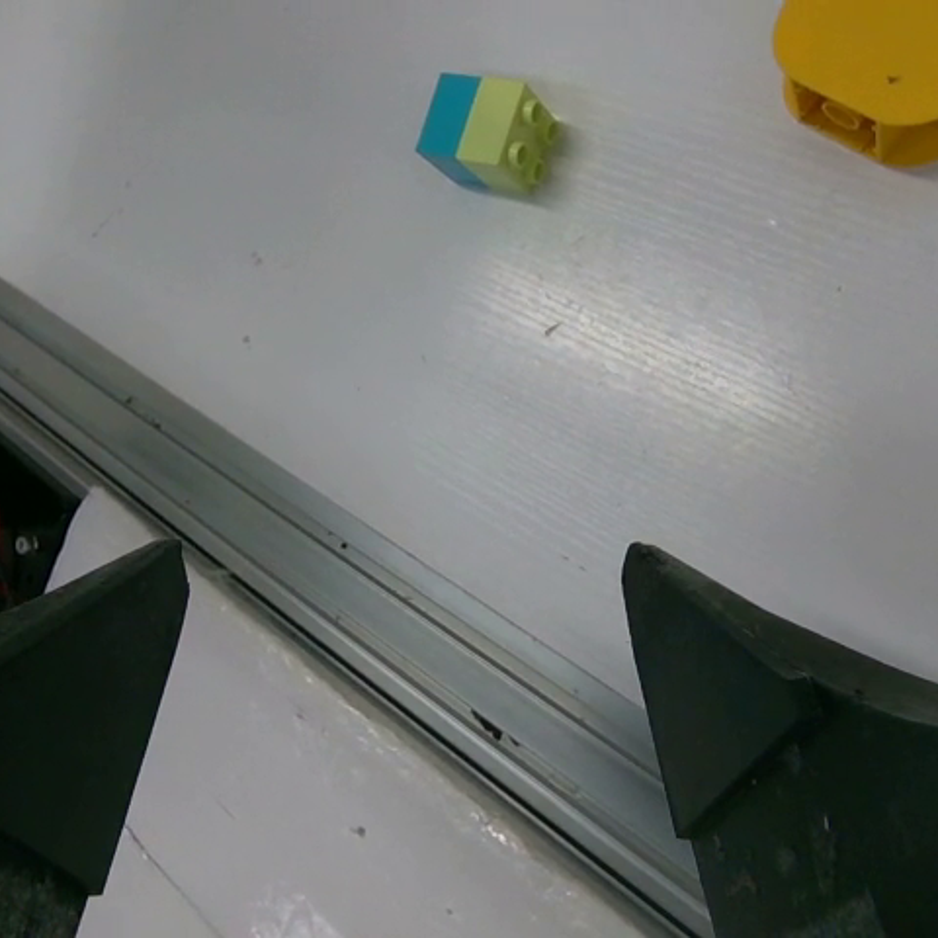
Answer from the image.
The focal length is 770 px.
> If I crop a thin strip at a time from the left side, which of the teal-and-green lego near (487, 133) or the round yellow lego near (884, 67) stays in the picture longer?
the round yellow lego
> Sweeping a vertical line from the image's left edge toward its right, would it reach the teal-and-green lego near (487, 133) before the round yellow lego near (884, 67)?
yes
